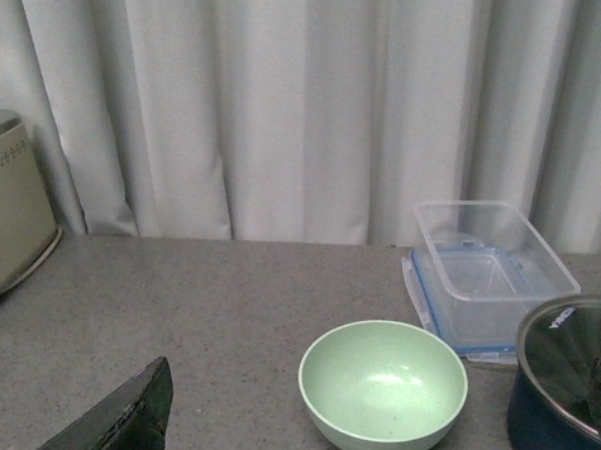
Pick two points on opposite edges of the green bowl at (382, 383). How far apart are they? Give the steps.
Physical size ≈ 12.9 cm
Edges: (300, 391), (466, 391)
Size in pixels = 466 - 300 = 166 px
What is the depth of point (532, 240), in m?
0.583
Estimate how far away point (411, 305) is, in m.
0.578
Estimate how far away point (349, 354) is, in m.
0.457
